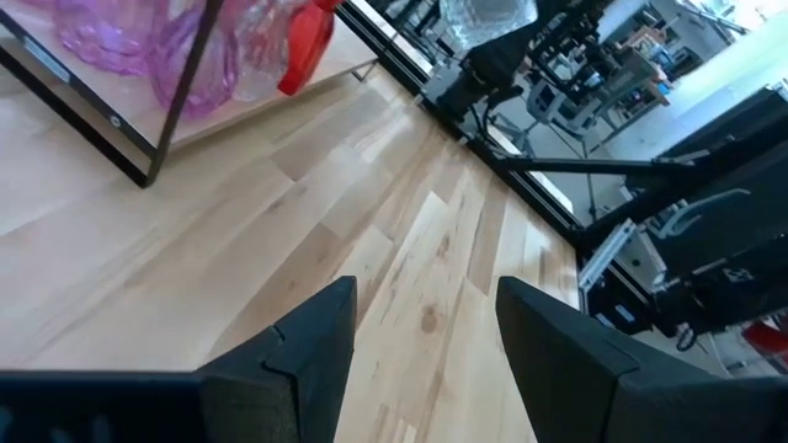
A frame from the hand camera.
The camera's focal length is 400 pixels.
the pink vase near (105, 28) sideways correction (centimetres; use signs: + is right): -21.1
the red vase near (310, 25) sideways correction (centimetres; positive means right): -9.0
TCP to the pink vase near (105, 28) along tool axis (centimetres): 20.3
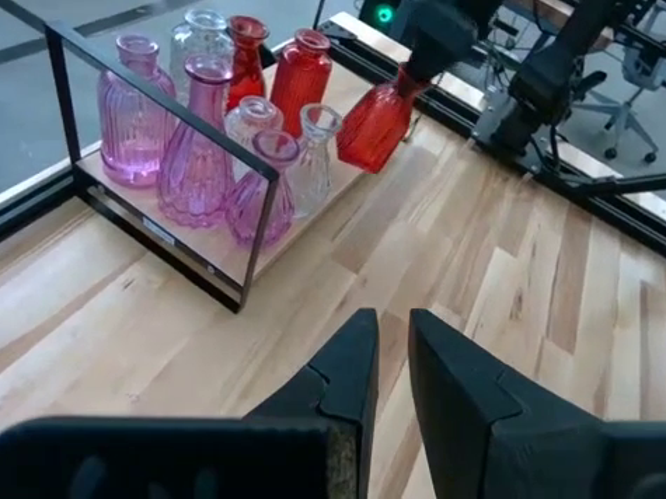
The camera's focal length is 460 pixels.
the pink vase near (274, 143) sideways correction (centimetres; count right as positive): -7.4
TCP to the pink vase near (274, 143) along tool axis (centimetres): 26.0
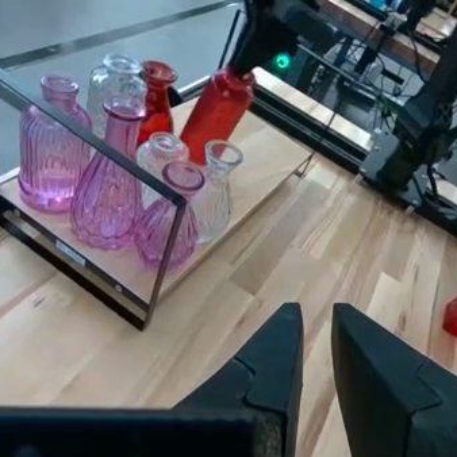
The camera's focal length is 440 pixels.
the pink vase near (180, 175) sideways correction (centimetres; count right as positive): -9.7
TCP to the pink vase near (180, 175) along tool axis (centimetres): 27.7
